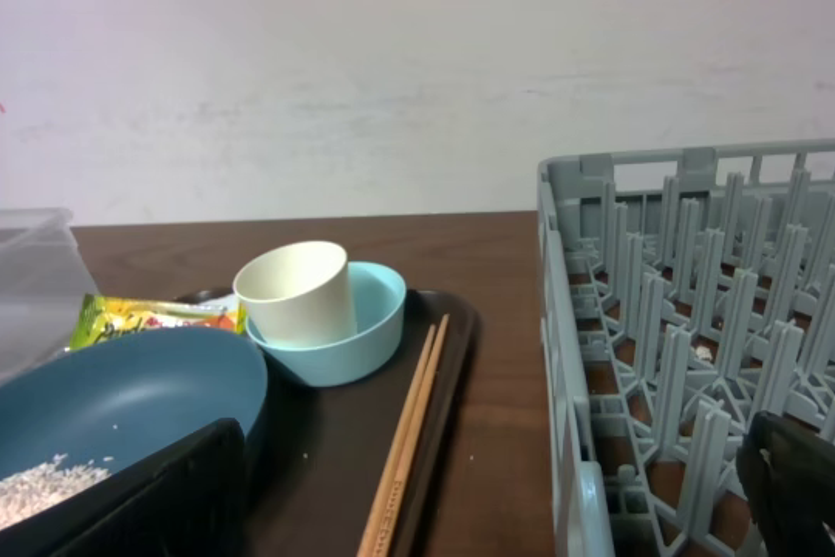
Input: Compared with the light-blue bowl at pixel 340,362, is the gripper farther left?
Output: no
Input: What lateral direction should the gripper take to retreat from the white cup?
Output: right
Input: Would a rightward motion of the gripper carry it away from the black tray at pixel 330,424?
Output: yes
